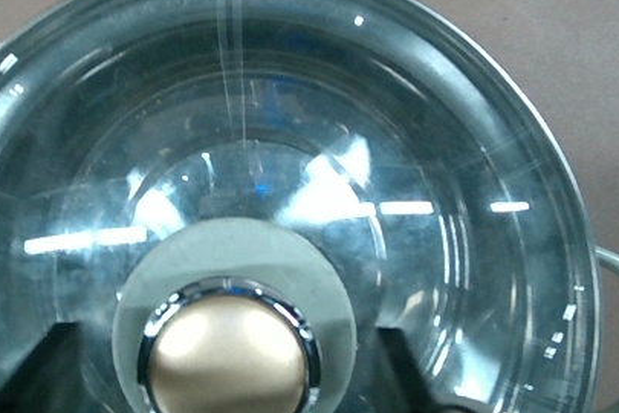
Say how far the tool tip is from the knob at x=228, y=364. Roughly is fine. 0.03 meters
